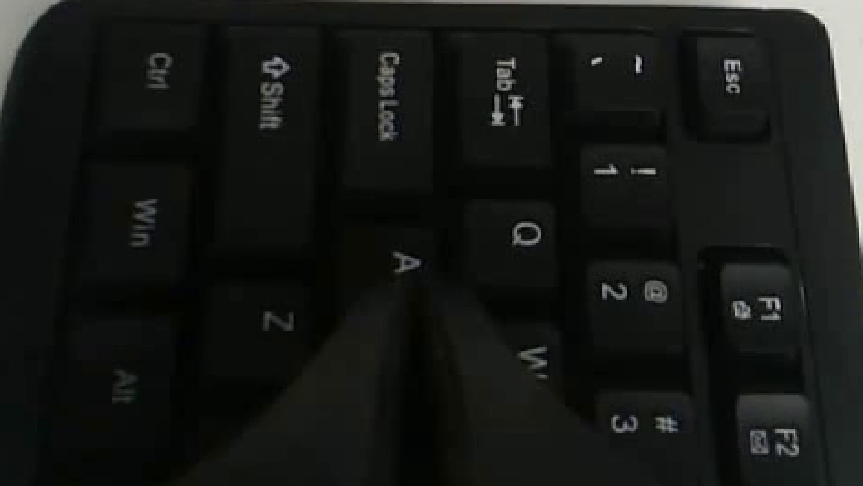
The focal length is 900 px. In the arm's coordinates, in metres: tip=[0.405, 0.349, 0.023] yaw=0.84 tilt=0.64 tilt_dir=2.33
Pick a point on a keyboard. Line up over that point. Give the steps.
Keyboard: at (278, 97)
Where the gripper would land: (397, 386)
Offset right in the picture ≈ -0.021 m
Offset up in the picture ≈ 0.044 m
Picture right, in the arm's axes = (cos(yaw), sin(yaw)) = (cos(0.84), sin(0.84)) = (0.667, 0.745)
Picture up, in the arm's axes = (-sin(yaw), cos(yaw)) = (-0.745, 0.667)
Move = offset right × picture right + offset up × picture up = -0.021 × (0.667, 0.745) + 0.044 × (-0.745, 0.667) = (-0.047, 0.014) m
Target = tip + move = (0.405, 0.349) + (-0.047, 0.014) = (0.358, 0.363) m
Length of the move = √((-0.047)² + 0.014²) = 0.049 m
Lined up before the move (within 0.02 m)? 0.049 ≥ 0.02, so no
